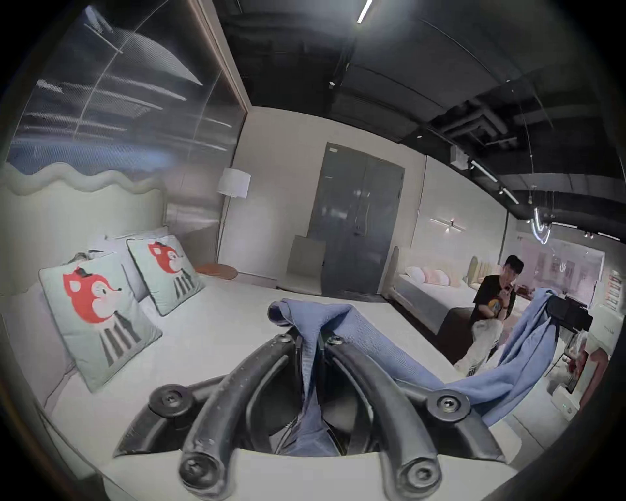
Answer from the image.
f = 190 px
* **distance camera to the spot at pixel <228, 215>:** 9 ft.
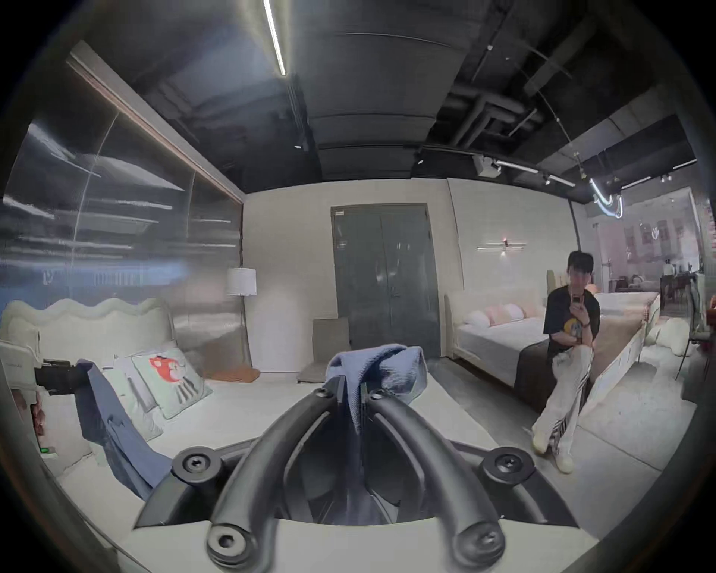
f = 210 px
* **distance camera to the spot at pixel <296, 389>:** 4 ft.
